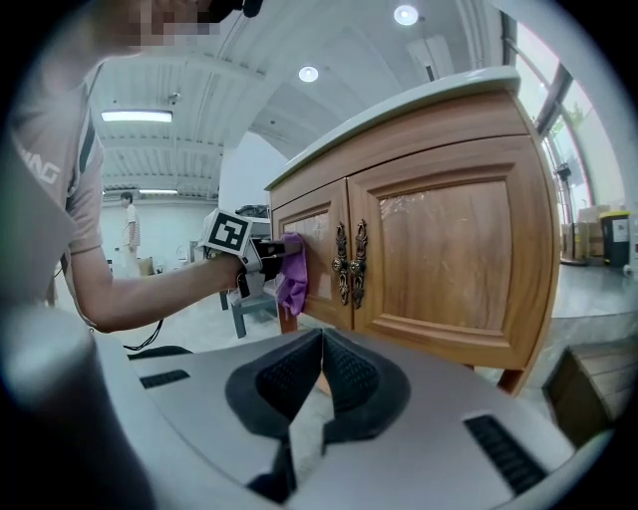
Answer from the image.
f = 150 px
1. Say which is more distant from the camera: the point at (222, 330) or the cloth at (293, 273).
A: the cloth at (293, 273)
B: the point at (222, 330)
B
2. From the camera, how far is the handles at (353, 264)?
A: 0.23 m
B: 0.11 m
A
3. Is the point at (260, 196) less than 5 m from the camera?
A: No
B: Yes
B
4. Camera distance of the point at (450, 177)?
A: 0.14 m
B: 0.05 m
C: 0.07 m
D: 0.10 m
A
